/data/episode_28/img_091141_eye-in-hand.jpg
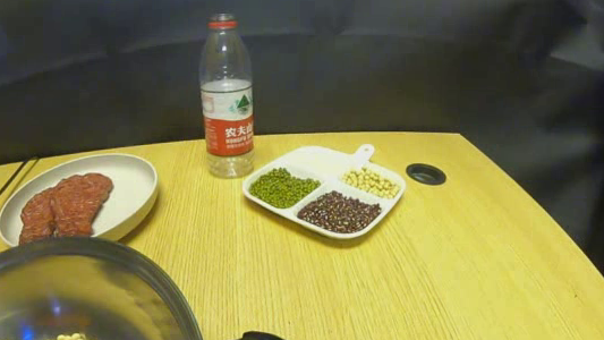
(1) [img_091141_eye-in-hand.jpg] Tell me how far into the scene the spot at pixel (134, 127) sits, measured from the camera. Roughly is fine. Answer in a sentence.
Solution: Measured from the camera, the spot at pixel (134, 127) is 54cm away.
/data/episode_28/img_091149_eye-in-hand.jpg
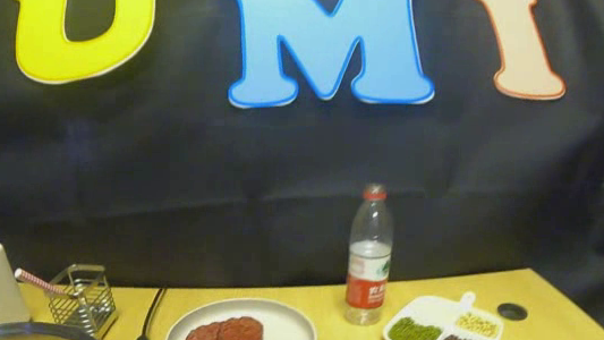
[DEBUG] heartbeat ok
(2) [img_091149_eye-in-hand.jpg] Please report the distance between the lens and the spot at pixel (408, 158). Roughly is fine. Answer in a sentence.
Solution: From the lens, the spot at pixel (408, 158) is about 62cm away.
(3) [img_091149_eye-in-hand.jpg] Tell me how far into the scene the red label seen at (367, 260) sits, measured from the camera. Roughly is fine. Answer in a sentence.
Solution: The red label seen at (367, 260) is at a depth of 49cm.
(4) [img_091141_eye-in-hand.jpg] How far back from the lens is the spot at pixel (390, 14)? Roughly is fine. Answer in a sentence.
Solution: In camera coordinates, the spot at pixel (390, 14) has a depth of 51cm.
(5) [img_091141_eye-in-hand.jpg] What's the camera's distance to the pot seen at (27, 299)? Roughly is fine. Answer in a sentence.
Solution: The pot seen at (27, 299) is at a depth of 18cm.
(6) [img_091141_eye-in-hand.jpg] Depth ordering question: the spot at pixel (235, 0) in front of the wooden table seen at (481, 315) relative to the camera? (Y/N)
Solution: N
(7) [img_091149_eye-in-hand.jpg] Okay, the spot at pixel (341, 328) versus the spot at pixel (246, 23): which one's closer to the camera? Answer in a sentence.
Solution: Of the two, the spot at pixel (341, 328) and the spot at pixel (246, 23), the one nearest the camera is the spot at pixel (341, 328).
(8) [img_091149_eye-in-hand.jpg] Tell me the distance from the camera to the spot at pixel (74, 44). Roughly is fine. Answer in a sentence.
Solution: The estimated depth of the spot at pixel (74, 44) from the camera is 54cm.
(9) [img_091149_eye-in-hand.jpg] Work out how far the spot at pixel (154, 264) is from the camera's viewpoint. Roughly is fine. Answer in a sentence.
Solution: The distance from the camera to the spot at pixel (154, 264) is 62cm.
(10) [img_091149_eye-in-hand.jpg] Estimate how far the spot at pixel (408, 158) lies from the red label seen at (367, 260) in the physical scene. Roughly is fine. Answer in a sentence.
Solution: Measured in 3D, the distance from the red label seen at (367, 260) to the spot at pixel (408, 158) is 23cm.
